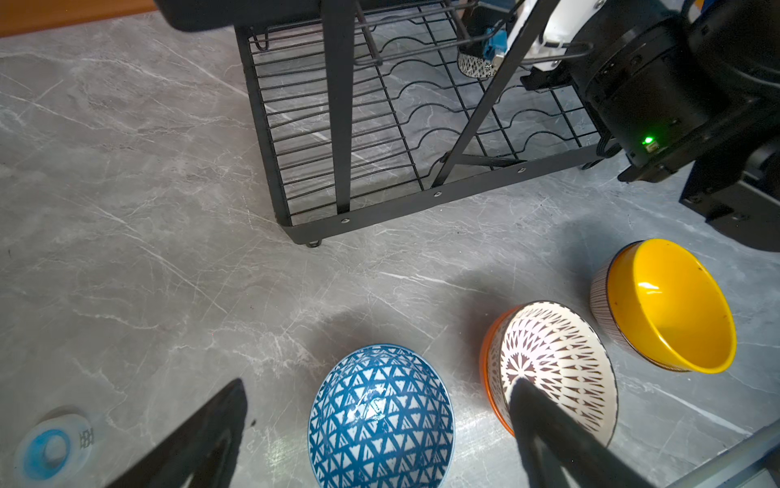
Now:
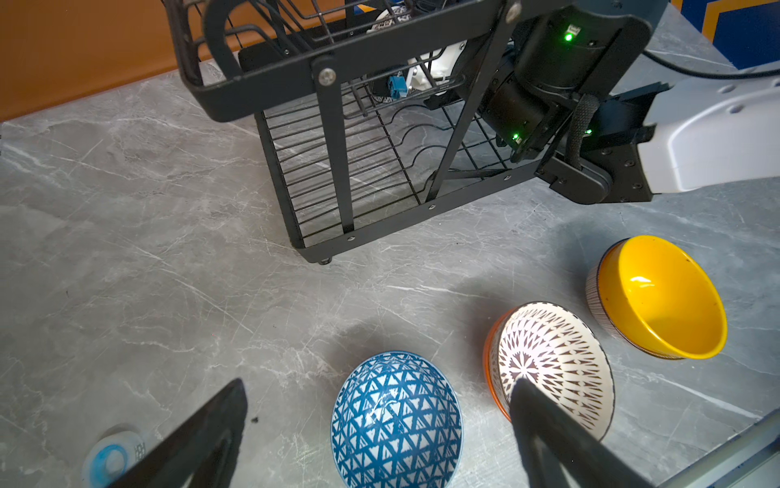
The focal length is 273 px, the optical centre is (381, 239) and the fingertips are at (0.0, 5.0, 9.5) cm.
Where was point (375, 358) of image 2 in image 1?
[363, 350]
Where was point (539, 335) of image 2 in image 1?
[540, 337]
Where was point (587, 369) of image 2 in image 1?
[588, 376]
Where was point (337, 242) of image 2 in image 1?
[329, 223]
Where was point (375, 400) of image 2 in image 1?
[360, 395]
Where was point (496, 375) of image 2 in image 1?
[496, 377]
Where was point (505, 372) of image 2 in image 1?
[502, 374]
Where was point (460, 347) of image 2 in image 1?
[453, 343]
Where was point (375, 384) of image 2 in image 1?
[361, 378]
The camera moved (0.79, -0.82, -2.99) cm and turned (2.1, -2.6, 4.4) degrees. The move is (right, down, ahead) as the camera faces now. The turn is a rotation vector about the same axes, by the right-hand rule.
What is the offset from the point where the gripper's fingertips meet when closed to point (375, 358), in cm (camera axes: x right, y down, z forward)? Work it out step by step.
In image 1: (363, 350)
Lens distortion: small
Without the rotation = (363, 350) rotated by (-2.1, 2.6, -4.4) degrees = (384, 362)
Shift in x = 384 − 375 = 9 px, too small to triangulate
Depth by eye ≈ 25.4 cm
Right of the camera ≈ -0.6 cm
Down from the camera ≈ 10.3 cm
From the fingertips = (right, down, depth) − fingertips = (-0.6, 10.3, 25.4) − (0.0, 5.0, 9.5) = (-0.6, 5.3, 15.9) cm
If I closed now, would that point be between the fingertips? no
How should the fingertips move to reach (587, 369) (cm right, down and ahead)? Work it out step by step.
In image 1: (588, 376)
Lens distortion: small
Without the rotation = (588, 376) rotated by (-2.1, 2.6, -4.4) degrees = (623, 376)
Shift in x = 623 − 587 = 36 px
Pixels from centre = 623 − 381 = 242 px
Depth = (focal length × move right − pixels from centre × move ahead) / shift = (273 × 0.79 − 242 × (-2.99)) / 36 = (215.67 − (-723.58)) / 36 = 939.25 / 36 = 26.1 cm
Right of the camera ≈ 19.7 cm
Down from the camera ≈ 11.7 cm
From the fingertips = (right, down, depth) − fingertips = (19.7, 11.7, 26.1) − (0.0, 5.0, 9.5) = (19.7, 6.7, 16.6) cm
If I closed now, would that point be between the fingertips? no
